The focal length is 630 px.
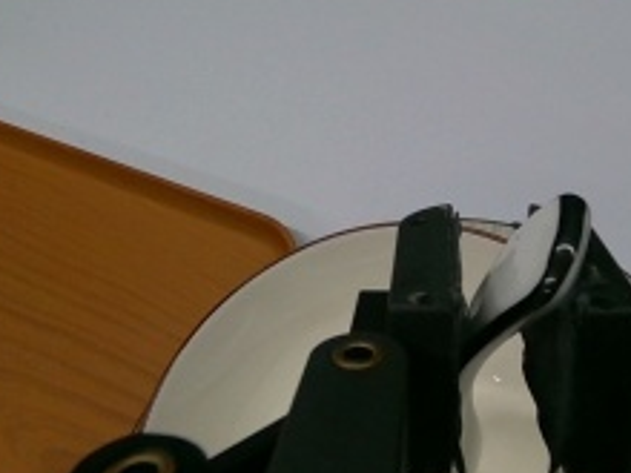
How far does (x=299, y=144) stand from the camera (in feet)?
1.05

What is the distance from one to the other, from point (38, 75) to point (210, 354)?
33.0cm

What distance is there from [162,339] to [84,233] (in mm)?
83

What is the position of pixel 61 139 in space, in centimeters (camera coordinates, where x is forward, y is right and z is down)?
(37.8, -14.0, -5.6)

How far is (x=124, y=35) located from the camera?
1.429ft

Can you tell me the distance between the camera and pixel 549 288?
0.07 m

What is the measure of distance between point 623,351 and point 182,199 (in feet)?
0.84

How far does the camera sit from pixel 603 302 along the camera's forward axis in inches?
2.69

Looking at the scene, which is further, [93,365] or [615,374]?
[93,365]

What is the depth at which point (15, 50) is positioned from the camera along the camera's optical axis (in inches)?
18.17

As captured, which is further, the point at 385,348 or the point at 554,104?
the point at 554,104

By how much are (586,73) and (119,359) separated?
0.25 metres

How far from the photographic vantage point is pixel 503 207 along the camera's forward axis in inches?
10.11

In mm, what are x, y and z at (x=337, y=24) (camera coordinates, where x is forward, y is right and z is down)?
(378, 14, -129)

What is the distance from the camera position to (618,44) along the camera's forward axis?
299 mm

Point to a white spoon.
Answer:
(532, 270)

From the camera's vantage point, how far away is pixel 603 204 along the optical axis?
242mm
